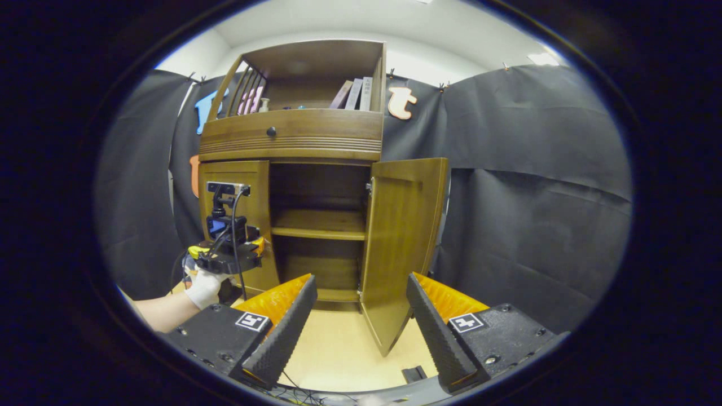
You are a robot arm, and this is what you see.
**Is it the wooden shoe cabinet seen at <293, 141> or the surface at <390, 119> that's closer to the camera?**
That would be the wooden shoe cabinet seen at <293, 141>.

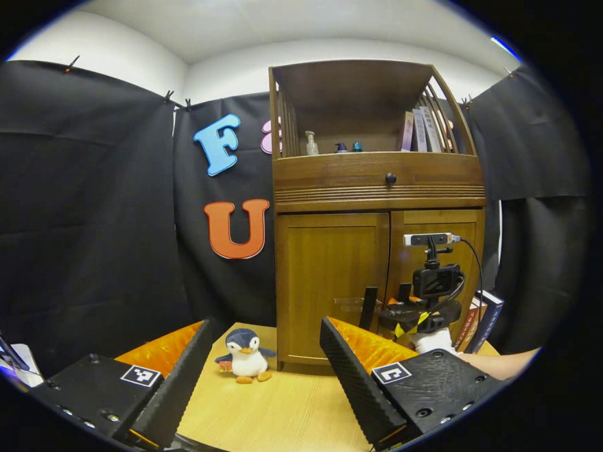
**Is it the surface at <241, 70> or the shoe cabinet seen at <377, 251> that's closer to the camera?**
That would be the shoe cabinet seen at <377, 251>.

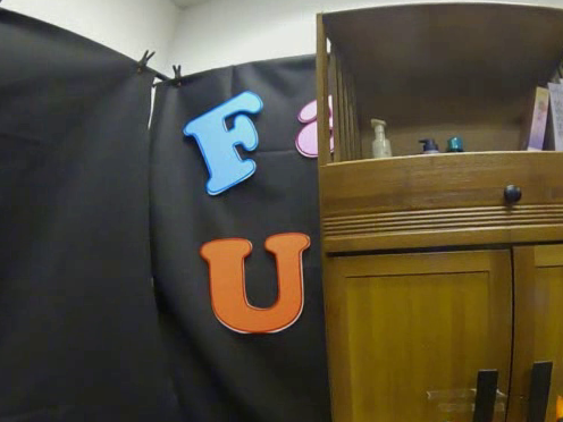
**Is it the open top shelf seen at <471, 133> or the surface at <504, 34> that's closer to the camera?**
That would be the surface at <504, 34>.

